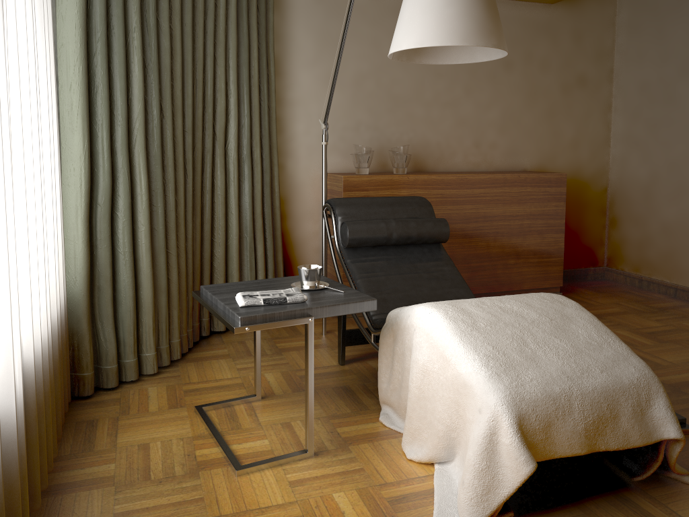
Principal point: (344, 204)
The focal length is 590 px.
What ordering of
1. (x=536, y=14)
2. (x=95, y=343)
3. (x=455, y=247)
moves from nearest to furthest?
(x=95, y=343)
(x=455, y=247)
(x=536, y=14)

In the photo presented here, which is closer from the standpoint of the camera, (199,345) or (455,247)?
(199,345)

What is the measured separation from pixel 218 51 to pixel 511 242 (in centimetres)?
230

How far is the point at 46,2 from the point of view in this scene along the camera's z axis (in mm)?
2056

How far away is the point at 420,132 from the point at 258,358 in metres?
2.32

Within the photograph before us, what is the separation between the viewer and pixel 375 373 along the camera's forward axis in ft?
9.25

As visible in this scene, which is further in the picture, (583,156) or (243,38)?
(583,156)

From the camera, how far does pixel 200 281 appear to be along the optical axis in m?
3.28

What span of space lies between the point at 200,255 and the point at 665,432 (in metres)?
2.27

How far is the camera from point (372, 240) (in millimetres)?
2920

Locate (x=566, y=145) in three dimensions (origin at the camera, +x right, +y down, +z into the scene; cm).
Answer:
(176, -47, 470)

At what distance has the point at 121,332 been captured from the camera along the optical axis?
8.66 feet

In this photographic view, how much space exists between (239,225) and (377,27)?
5.58ft

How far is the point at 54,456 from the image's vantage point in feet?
6.42

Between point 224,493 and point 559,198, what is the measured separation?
3160 mm

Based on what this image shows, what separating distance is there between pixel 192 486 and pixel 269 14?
2.70 m

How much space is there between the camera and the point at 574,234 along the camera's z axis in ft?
15.8

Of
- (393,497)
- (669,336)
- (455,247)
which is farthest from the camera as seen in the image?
(455,247)

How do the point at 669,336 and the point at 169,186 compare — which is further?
the point at 669,336

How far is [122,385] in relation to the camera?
266cm

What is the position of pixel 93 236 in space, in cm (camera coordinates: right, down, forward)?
(-107, 13, 253)

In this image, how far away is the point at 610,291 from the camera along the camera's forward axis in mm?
4467

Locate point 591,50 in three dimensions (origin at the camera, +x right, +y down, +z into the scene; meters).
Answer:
(1.96, -1.22, 4.70)
